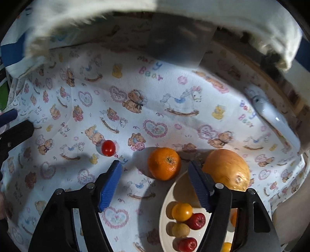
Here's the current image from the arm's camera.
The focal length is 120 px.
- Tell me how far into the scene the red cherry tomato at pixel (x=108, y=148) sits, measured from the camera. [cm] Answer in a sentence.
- The red cherry tomato at pixel (x=108, y=148) lies at roughly 17.2 cm from the camera.
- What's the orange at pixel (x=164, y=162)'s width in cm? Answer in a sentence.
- The real-world width of the orange at pixel (x=164, y=162) is close to 4.7 cm.
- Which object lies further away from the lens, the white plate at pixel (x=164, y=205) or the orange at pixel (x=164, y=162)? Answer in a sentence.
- Between the white plate at pixel (x=164, y=205) and the orange at pixel (x=164, y=162), the more distant from the lens is the orange.
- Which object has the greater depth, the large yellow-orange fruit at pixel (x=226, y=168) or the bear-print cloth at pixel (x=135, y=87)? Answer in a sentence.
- Between the bear-print cloth at pixel (x=135, y=87) and the large yellow-orange fruit at pixel (x=226, y=168), the one that lies farther from the camera is the bear-print cloth.
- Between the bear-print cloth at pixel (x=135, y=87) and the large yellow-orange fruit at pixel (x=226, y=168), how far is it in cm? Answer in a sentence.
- Measured in 3D, the distance from the large yellow-orange fruit at pixel (x=226, y=168) to the bear-print cloth at pixel (x=135, y=87) is 14.3 cm.
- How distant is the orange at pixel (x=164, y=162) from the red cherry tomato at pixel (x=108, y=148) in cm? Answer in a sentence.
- The distance of the red cherry tomato at pixel (x=108, y=148) from the orange at pixel (x=164, y=162) is about 8.7 cm.
